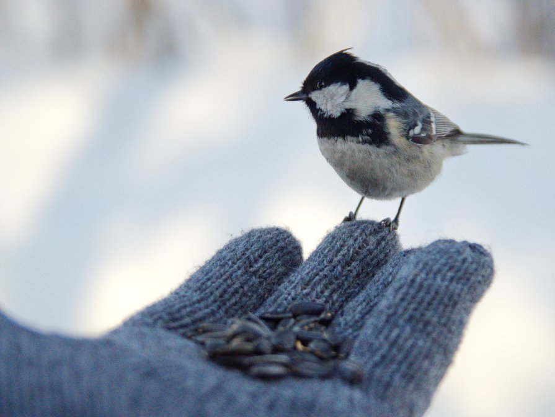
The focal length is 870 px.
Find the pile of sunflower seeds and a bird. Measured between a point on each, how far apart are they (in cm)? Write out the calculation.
Pile of sunflower seeds: at (280, 344), depth ≈ 24.8 cm
Bird: at (379, 130), depth ≈ 31.1 cm
Difference across the image ≈ 7.6 cm
Depth difference = 31.1 - 24.8 = 6.3 cm
Total distance = sqrt(difference across the image^2 + depth difference^2) = sqrt(7.6^2 + 6.3^2) = 9.9 cm
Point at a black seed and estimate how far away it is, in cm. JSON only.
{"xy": [234, 349], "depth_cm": 24.0}
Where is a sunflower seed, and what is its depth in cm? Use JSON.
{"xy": [268, 370], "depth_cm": 23.4}
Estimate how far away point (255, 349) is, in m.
0.242
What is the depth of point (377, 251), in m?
0.300
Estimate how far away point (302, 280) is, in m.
0.288
